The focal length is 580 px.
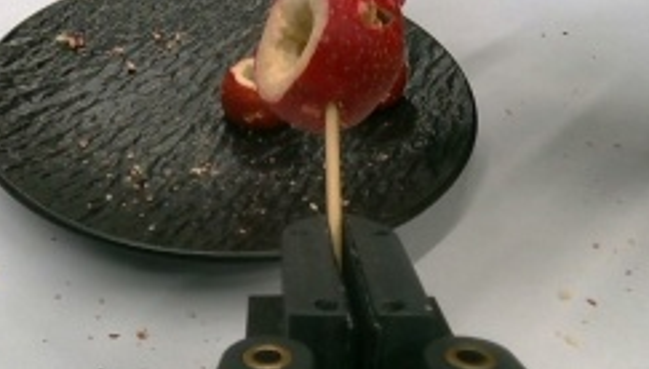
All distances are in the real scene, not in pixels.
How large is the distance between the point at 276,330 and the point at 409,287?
20 millimetres

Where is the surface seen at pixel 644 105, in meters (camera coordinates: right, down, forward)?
(0.162, -0.039, 0.313)

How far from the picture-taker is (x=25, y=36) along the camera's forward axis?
256 millimetres

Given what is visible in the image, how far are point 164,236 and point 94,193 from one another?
0.035 meters

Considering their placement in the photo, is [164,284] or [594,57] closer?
[164,284]

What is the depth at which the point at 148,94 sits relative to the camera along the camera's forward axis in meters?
0.255

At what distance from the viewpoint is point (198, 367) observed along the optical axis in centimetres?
17.0

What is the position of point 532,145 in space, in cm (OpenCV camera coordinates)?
(9.5, -1.7, 27.7)

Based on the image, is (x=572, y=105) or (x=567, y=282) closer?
(x=567, y=282)

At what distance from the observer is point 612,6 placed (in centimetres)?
39.9

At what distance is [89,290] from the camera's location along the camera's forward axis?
18.6 centimetres

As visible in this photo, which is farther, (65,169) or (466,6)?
(466,6)

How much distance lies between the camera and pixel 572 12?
0.387 meters

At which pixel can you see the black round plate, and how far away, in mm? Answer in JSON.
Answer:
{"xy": [113, 113], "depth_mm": 240}

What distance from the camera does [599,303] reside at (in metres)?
0.210

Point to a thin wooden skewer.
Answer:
[329, 172]

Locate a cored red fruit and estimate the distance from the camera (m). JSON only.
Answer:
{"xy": [337, 49], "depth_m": 0.092}

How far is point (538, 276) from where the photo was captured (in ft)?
0.709

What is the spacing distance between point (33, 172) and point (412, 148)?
0.467ft

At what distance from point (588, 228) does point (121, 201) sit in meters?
0.181
